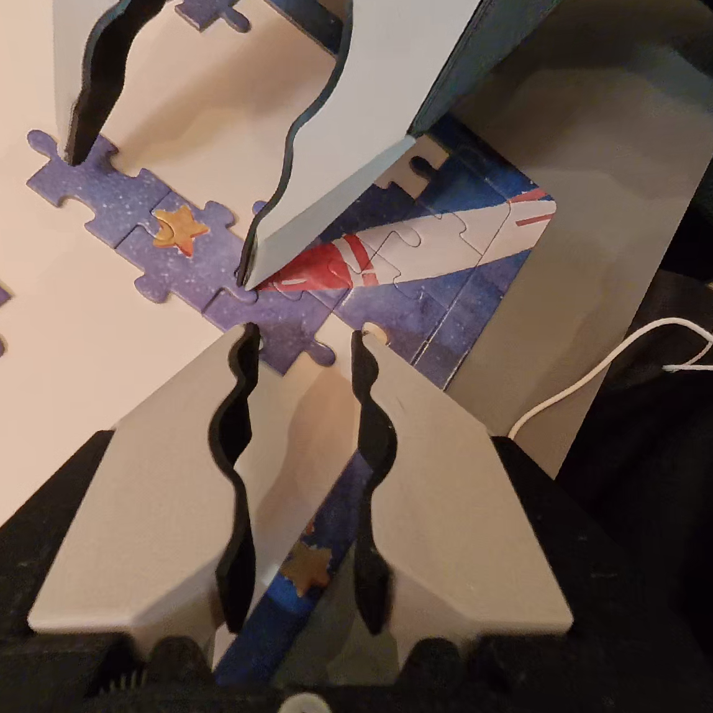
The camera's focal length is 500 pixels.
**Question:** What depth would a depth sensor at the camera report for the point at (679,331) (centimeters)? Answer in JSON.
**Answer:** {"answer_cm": 29.2}

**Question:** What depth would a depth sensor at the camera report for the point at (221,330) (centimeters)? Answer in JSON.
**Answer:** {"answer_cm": 15.0}

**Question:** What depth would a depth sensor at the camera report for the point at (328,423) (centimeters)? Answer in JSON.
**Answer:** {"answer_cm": 15.3}

